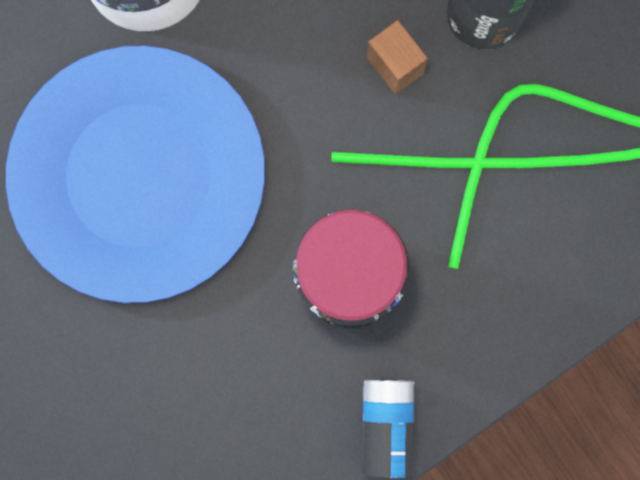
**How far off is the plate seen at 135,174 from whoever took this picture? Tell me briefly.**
Around 69.1 centimeters.

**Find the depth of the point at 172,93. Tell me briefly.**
69.1 centimeters, roughly.

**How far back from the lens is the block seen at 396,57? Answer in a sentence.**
It's roughly 66.0 centimeters from the lens.

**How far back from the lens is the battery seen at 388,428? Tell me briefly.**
Estimated at 63.9 centimeters.

